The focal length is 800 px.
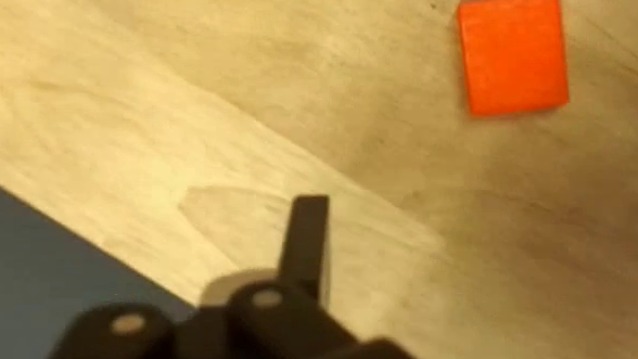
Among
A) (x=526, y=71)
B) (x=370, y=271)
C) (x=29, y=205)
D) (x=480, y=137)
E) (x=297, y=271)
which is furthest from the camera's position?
(x=29, y=205)

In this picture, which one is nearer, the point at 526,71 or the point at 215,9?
the point at 526,71

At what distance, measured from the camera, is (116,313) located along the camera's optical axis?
11.3 cm

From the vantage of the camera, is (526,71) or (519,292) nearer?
(526,71)

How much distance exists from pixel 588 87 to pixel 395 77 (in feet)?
0.192

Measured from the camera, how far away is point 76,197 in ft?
0.930

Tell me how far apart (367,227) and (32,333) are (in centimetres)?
13.6

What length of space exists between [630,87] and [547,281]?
0.067 meters

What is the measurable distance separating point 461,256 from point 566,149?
0.049 metres

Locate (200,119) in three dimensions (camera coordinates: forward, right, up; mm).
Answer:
(265, -39, 20)

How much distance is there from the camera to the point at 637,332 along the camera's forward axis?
0.817ft

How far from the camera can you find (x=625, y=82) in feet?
0.753

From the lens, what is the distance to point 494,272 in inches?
10.05

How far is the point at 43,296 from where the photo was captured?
11.78 inches

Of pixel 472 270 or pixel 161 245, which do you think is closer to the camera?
pixel 472 270

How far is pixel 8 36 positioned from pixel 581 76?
18.6 cm

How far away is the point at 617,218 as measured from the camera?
9.48 inches

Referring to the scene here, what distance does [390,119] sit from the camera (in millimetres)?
250

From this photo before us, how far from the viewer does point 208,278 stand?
280 millimetres

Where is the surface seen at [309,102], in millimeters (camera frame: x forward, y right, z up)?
(254, -3, 25)

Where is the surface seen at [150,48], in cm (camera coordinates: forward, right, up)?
(26.2, -5.4, 4.3)

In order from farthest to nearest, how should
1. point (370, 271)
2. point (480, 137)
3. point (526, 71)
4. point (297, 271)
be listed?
point (370, 271), point (480, 137), point (526, 71), point (297, 271)

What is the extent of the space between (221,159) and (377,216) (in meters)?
0.055
